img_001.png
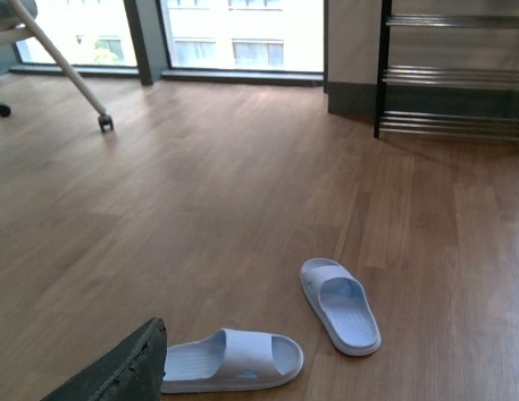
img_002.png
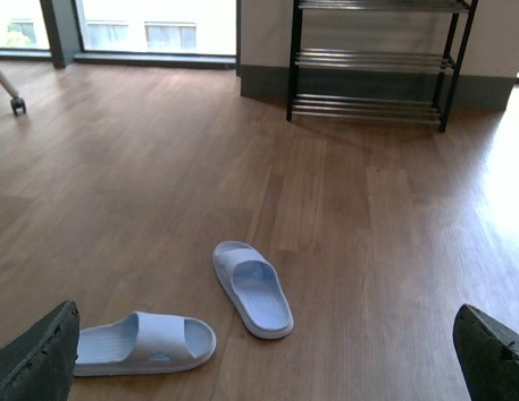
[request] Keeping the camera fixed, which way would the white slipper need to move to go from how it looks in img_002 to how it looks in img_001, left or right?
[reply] right
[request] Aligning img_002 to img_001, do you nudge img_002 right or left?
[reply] right
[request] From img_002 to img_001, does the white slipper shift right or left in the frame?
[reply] right
